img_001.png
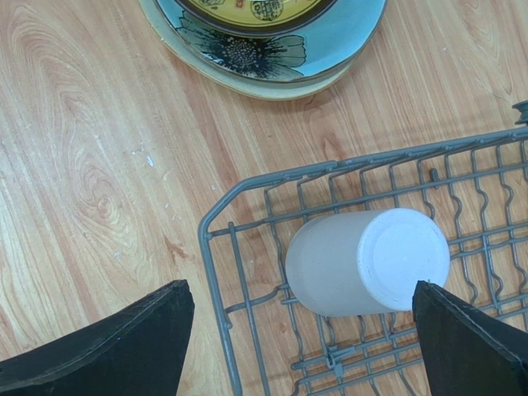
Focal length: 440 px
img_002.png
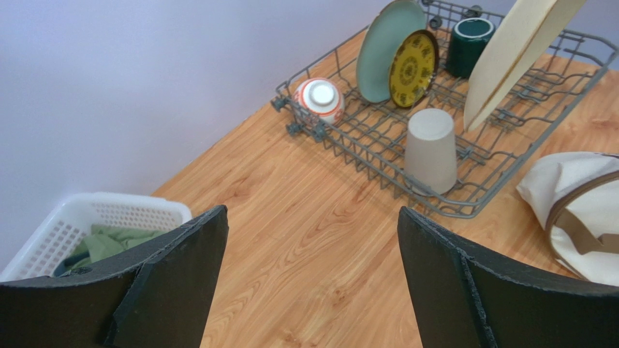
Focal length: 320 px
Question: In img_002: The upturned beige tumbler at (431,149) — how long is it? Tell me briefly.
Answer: My estimate is 13.0 cm.

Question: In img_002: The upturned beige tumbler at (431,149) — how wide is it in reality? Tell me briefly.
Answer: My estimate is 7.1 cm.

